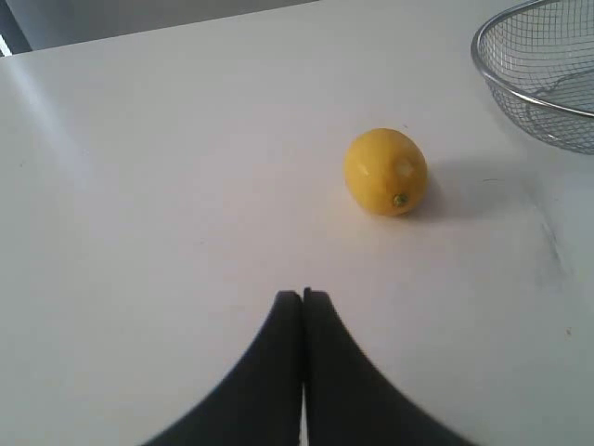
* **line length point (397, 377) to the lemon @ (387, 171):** 12 cm
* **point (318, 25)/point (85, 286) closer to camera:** Point (85, 286)
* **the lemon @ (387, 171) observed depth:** 28 cm
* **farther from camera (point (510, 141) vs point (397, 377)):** Point (510, 141)
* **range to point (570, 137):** 34 cm
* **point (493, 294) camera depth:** 26 cm
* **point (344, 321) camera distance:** 26 cm
